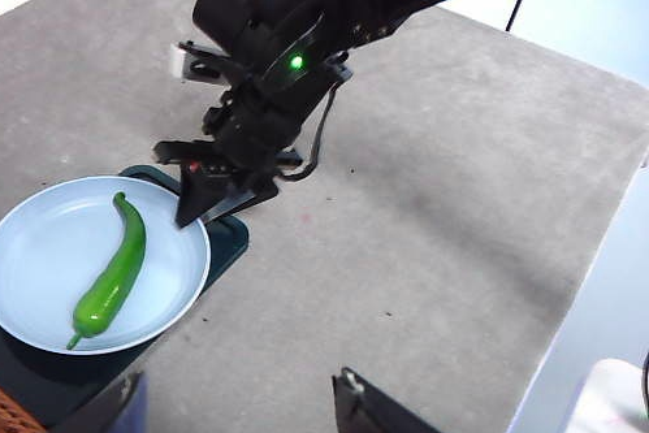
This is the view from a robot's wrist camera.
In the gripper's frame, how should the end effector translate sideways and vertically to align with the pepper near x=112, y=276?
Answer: left by 11.5 cm / down by 11.7 cm
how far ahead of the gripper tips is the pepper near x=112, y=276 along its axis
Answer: 37.3 cm
